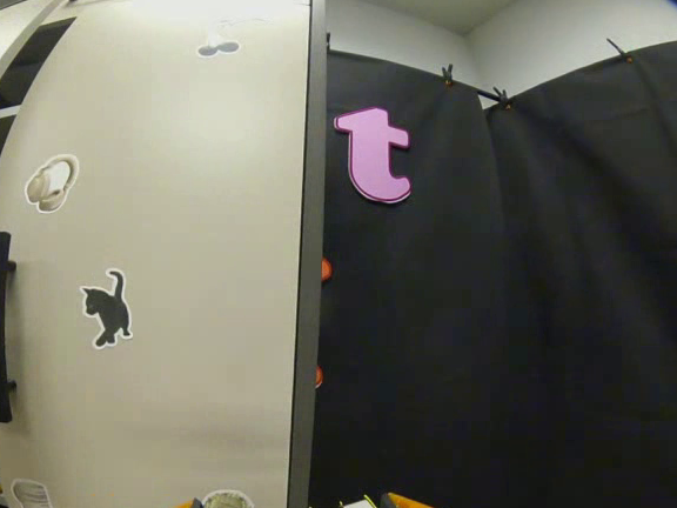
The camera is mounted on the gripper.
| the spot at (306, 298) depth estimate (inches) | 10.3 |
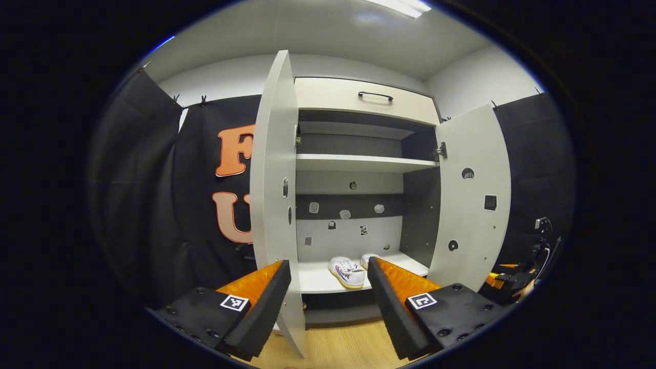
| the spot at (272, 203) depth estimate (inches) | 7.4 |
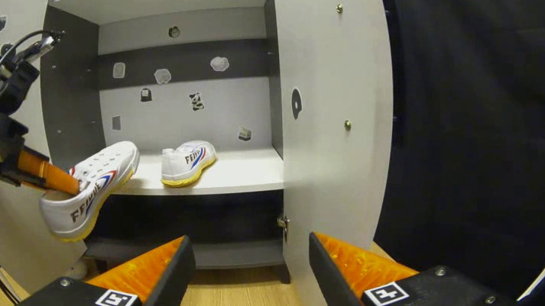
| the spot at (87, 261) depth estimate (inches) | 18.0 |
